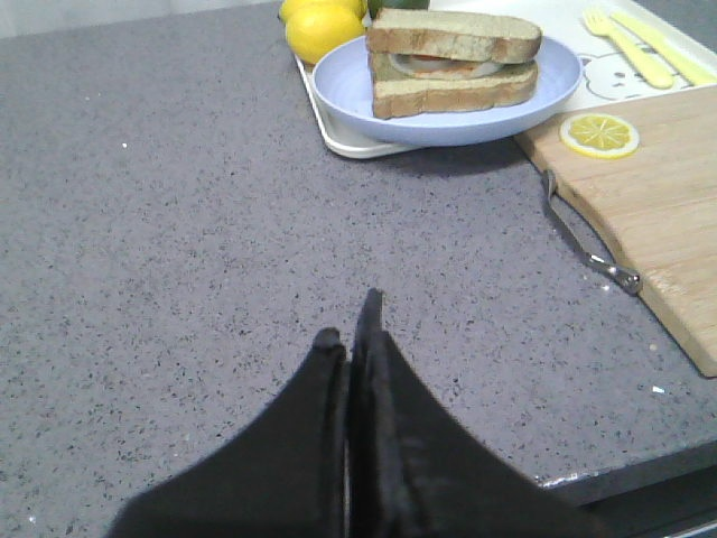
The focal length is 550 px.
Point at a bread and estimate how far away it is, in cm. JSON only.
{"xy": [446, 34], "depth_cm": 43.0}
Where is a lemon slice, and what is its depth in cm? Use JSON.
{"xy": [594, 135], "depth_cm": 42.3}
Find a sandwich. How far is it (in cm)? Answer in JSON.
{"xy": [434, 61], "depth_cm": 46.4}
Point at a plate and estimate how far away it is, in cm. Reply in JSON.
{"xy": [342, 75], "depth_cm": 50.9}
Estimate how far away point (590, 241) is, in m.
0.360
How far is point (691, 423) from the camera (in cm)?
27.4
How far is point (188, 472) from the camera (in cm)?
6.3
